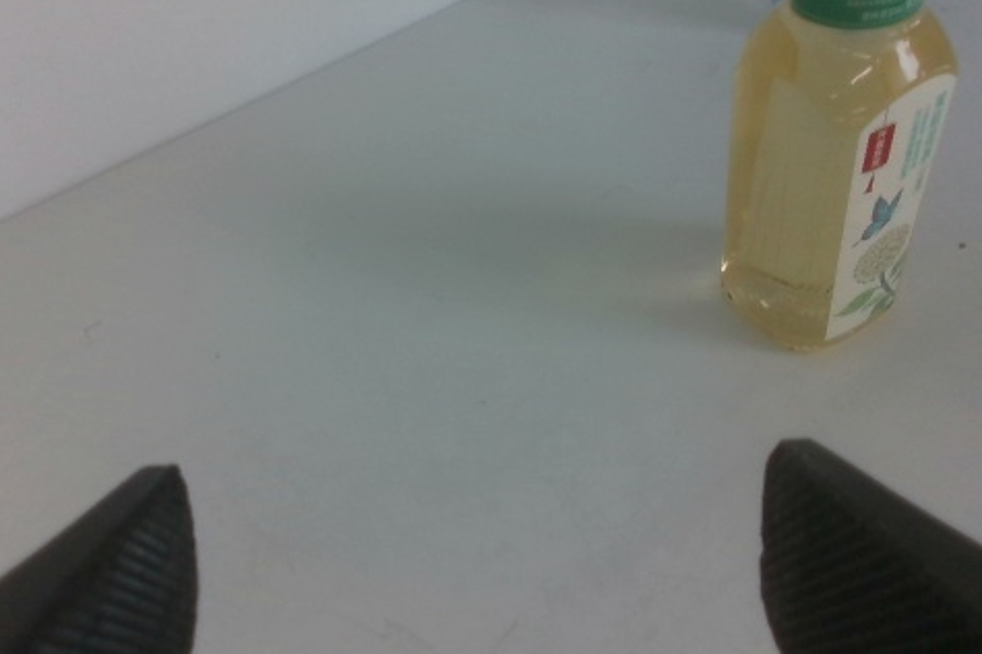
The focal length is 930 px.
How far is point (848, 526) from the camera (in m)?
0.096
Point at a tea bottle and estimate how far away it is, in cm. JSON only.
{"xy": [838, 145], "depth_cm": 30.0}
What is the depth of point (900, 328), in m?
0.389
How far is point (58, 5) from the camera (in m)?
0.496
